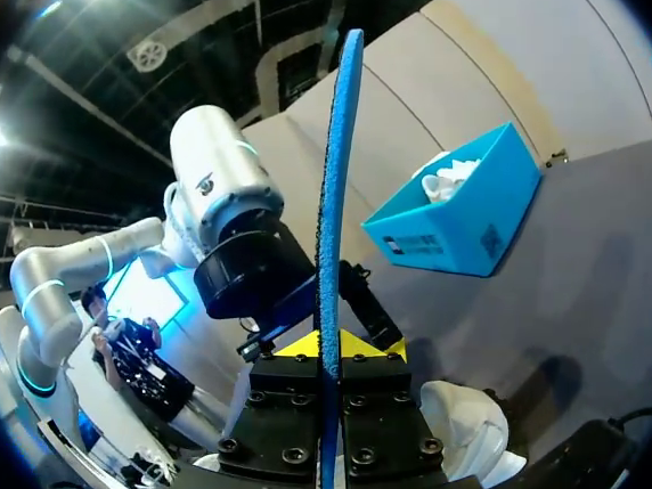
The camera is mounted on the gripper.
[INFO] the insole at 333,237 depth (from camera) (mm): 84
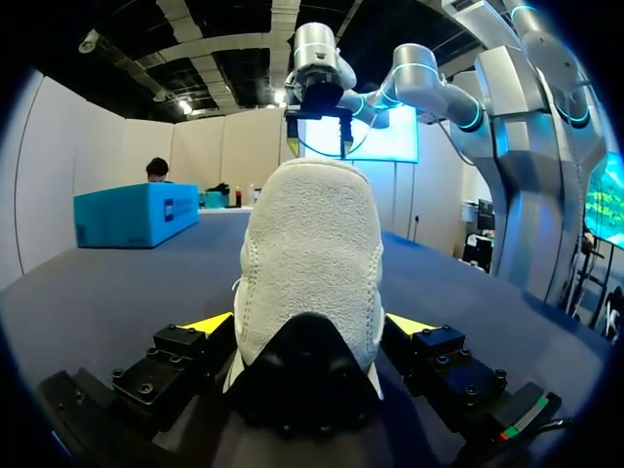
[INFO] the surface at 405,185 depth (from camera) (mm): 2268
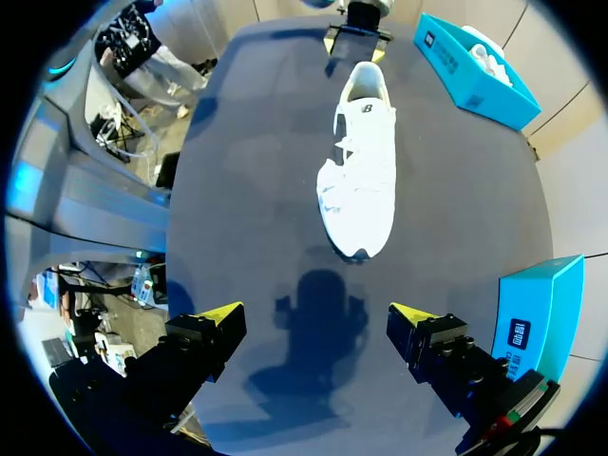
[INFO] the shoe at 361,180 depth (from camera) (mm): 226
